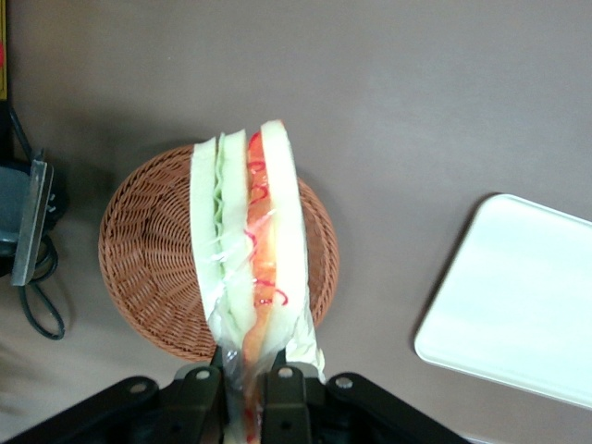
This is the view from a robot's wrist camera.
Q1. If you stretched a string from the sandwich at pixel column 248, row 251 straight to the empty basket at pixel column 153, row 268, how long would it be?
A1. Around 408 mm.

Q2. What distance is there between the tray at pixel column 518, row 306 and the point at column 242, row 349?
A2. Around 521 mm.

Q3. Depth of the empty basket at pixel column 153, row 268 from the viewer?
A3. Around 487 mm.

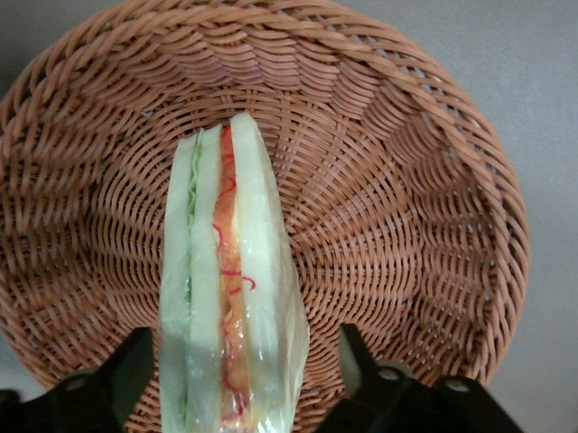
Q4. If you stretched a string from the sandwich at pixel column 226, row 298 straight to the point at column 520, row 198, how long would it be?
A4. Around 137 mm.

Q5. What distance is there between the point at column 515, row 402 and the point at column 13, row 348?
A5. Around 351 mm.

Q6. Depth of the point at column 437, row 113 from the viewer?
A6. Around 146 mm.

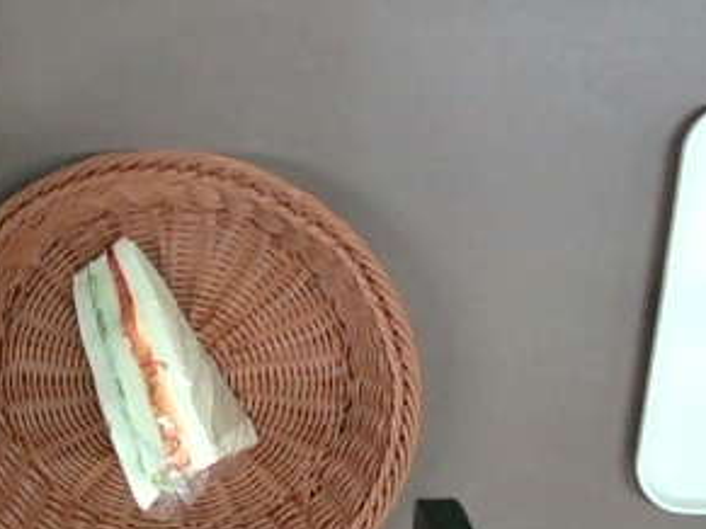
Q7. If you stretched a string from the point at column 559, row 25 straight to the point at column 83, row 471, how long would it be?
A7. Around 402 mm.

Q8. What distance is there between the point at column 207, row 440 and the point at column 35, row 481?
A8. Around 172 mm.

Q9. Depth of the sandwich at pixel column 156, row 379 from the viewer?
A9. Around 494 mm.

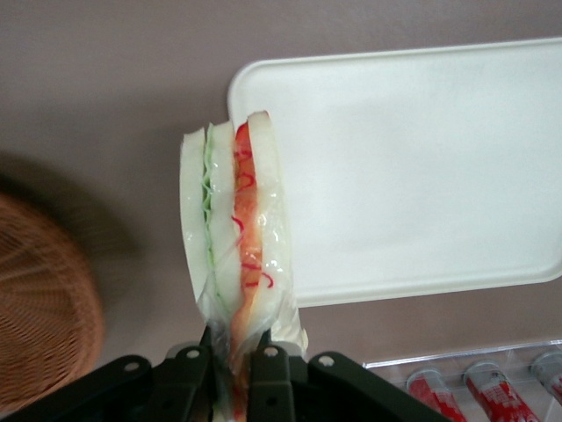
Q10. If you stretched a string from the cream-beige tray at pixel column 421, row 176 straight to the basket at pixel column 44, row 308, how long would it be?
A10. Around 434 mm.

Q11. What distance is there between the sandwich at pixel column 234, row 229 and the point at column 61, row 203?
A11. Around 294 mm.

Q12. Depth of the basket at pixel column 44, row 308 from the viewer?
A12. Around 376 mm.

